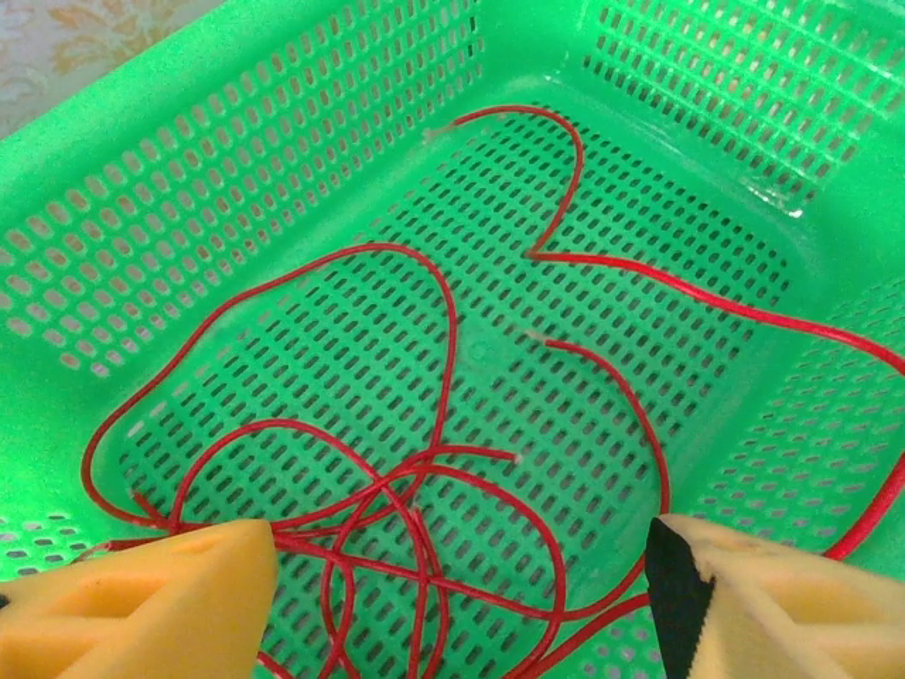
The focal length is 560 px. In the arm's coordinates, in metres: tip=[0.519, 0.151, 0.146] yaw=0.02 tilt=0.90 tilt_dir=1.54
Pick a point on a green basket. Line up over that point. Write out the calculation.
Green basket: pixel (259, 144)
Going straight down, the gripper lands at: (439, 577)
Offset right in the image ≈ -0.074 m
Offset up in the image ≈ 0.159 m
Image right, in the arm's axes = (cos(yaw), sin(yaw)) = (cos(0.02), sin(0.02)) = (1.000, 0.020)
Image up, in the arm's axes = (-sin(yaw), cos(yaw)) = (-0.020, 1.000)
Move = offset right × image right + offset up × image up = -0.074 × (1.000, 0.020) + 0.159 × (-0.020, 1.000) = (-0.077, 0.158) m
Target = tip + move = (0.519, 0.151) + (-0.077, 0.158) = (0.442, 0.309) m
Distance to move = √((-0.077)² + 0.158²) = 0.176 m
Already lined up (within 0.02 m)? 0.176 ≥ 0.02, so no
